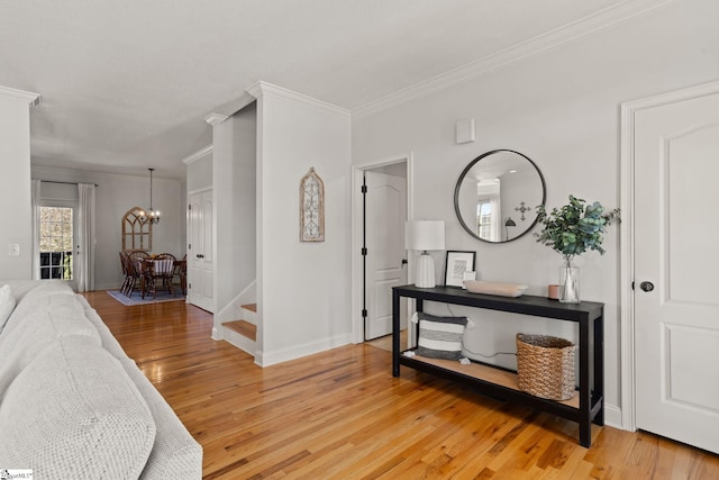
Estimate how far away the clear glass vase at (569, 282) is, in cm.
246.5
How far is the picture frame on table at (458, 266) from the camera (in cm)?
324.0
